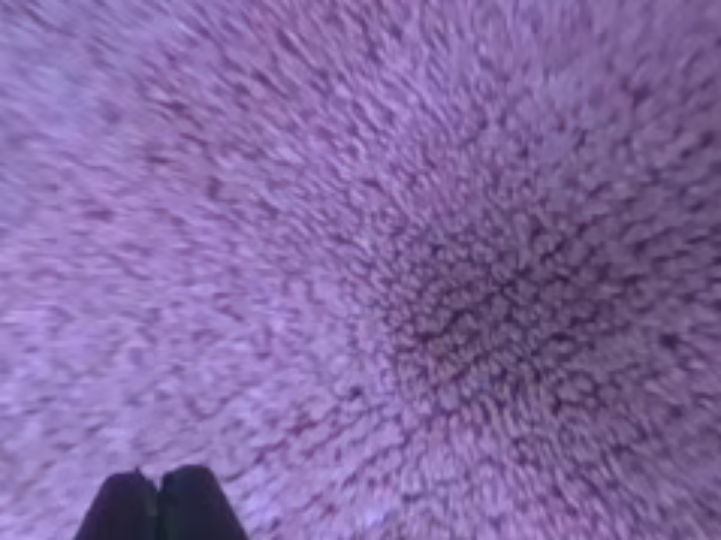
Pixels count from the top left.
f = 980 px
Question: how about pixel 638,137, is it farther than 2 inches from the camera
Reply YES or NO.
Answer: YES.

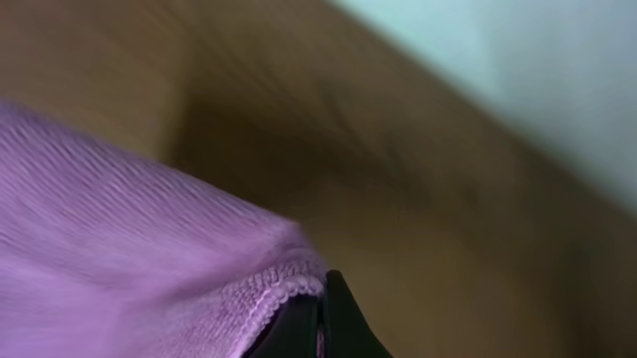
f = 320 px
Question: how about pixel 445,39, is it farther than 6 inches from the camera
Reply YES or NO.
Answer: YES.

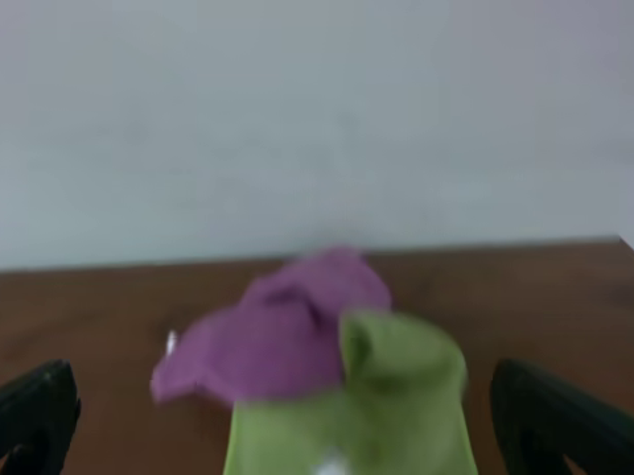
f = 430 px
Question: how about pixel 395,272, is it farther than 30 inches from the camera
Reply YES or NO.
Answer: NO.

